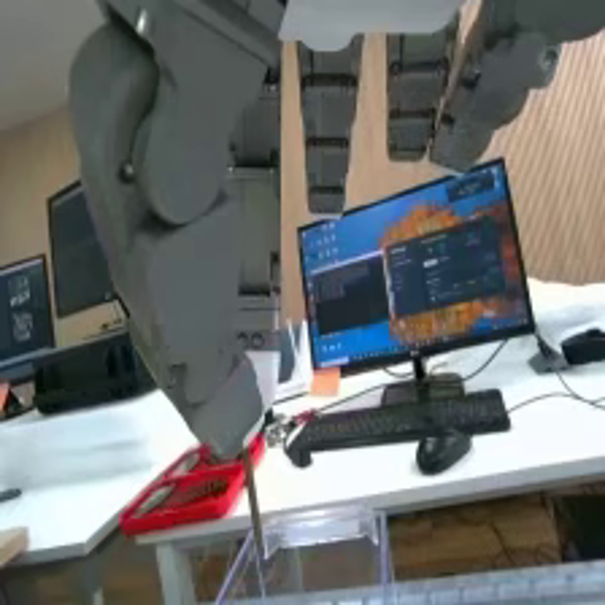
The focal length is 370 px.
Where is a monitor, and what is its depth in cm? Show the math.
Position in the image: (433, 268)
Opposite edges: (306, 294), (516, 245)
Apparent size = √((516 - 306)² + (294 - 245)²) = 216 px
Real size ≈ 52.2 cm
Depth = focal length · real size / apparent size = 370 · 52.2 / 216 = 89.4 cm
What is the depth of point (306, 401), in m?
1.171
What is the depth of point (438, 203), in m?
0.919
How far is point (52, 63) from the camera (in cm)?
259.6
